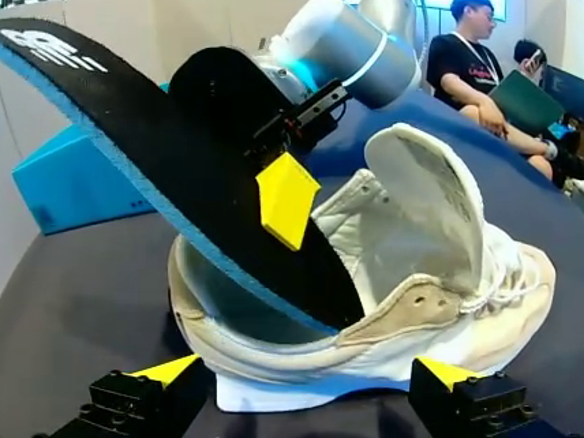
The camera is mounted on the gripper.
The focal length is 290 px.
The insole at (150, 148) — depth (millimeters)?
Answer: The depth is 83 mm.
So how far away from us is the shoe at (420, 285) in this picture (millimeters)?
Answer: I'd say 108 mm.
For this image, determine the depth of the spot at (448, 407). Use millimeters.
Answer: Somewhere near 66 mm.
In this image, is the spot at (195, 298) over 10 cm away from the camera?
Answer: Yep.
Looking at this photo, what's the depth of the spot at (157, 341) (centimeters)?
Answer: Its depth is about 21.6 cm.
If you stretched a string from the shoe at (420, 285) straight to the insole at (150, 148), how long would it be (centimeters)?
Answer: Estimated: 11.3 cm.
